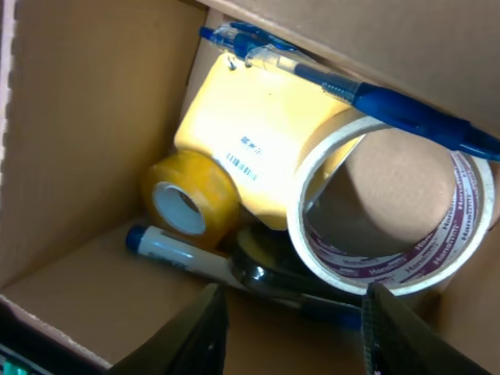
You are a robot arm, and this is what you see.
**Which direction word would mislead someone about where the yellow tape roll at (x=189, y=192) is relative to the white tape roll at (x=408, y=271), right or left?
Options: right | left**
right

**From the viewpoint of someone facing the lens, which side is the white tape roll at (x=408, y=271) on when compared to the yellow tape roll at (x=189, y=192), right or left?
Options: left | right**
left

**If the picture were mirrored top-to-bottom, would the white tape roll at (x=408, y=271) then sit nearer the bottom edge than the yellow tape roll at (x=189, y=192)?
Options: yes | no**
no

